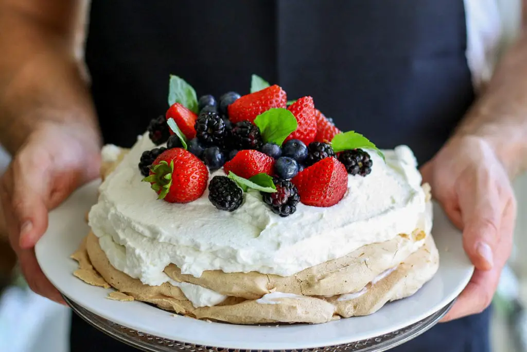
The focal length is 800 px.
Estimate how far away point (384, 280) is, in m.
0.507
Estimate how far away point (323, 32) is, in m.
0.671
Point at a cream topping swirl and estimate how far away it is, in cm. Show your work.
Location: (252, 221)
Opposite edges: (94, 232), (423, 211)
Span in the image = sqrt((423 - 94)^2 + (232 - 211)^2) = 330 px
True span: about 20.7 cm
Depth = focal length * true span / span in the image = 800 * 20.7 / 330 = 50.2 cm
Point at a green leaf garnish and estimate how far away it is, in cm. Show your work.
Location: (353, 143)
Opposite edges: (331, 139), (383, 154)
Span in the image = sqrt((383 - 331)^2 + (154 - 139)^2) = 54 px
True span: about 3.6 cm
Depth = focal length * true span / span in the image = 800 * 3.6 / 54 = 53.3 cm
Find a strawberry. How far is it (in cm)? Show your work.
Location: (178, 176)
Opposite edges: (150, 170), (206, 182)
Span in the image = sqrt((206 - 150)^2 + (182 - 170)^2) = 57 px
True span: about 3.6 cm
Depth = focal length * true span / span in the image = 800 * 3.6 / 57 = 50.5 cm
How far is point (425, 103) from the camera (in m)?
0.699
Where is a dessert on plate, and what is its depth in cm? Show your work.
Location: (257, 213)
Opposite edges: (95, 205), (431, 226)
Span in the image = sqrt((431 - 95)^2 + (226 - 205)^2) = 337 px
True span: about 21.2 cm
Depth = focal length * true span / span in the image = 800 * 21.2 / 337 = 50.3 cm
